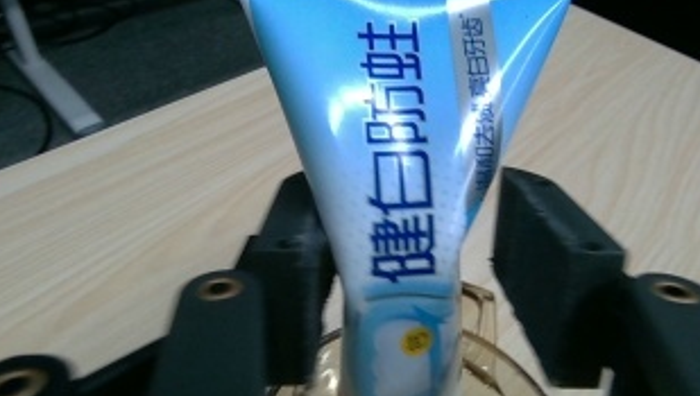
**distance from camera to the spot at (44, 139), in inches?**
49.2 inches

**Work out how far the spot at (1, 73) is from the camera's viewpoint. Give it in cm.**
140.6 centimetres

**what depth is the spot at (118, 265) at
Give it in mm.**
251 millimetres

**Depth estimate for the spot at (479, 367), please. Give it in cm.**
13.2 centimetres

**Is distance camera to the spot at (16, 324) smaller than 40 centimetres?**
Yep

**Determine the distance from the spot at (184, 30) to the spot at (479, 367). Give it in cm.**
176.6 centimetres

